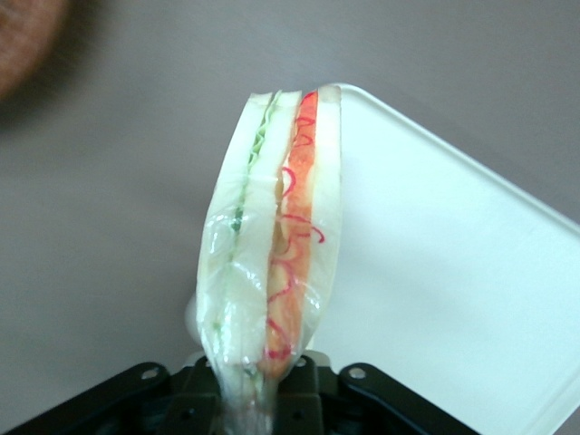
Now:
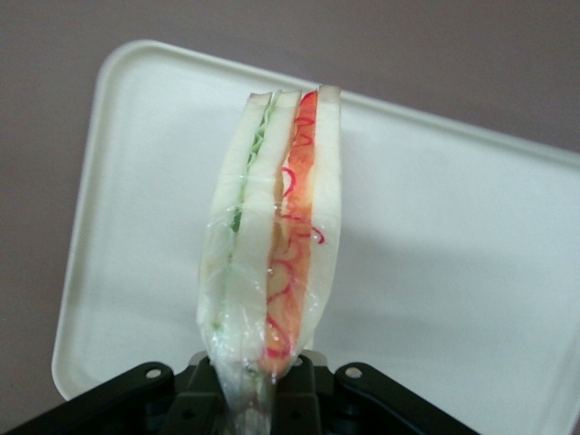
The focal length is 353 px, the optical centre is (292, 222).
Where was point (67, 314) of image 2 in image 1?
hidden
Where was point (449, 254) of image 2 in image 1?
[510, 300]
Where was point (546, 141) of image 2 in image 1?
out of view
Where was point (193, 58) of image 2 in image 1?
[380, 106]
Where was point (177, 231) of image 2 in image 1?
hidden
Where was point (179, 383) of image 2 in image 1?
on the gripper
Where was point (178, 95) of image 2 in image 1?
[358, 130]
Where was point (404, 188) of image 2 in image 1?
[497, 245]
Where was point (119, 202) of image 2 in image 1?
hidden
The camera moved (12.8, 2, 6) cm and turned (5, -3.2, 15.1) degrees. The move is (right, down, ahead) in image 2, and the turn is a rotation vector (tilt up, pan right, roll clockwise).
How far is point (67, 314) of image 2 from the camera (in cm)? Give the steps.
Match in image 1: hidden, so can't triangulate
Depth ≈ 25.7 cm
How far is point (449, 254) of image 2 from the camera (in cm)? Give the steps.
Match in image 1: (510, 300)
Lens distortion: small
Without the rotation = (510, 300) rotated by (-5, 3.2, -15.1) degrees = (560, 270)
Disparity in x = 560 - 449 = 111 px
Pixels from centre = 560 - 292 = 268 px
Depth = (focal length · move right - pixels from centre · move ahead) / disparity = (353 · 12.8 - 268 · 6) / 111 = (4518.4 - 1608) / 111 = 2910.4 / 111 = 26.2 cm
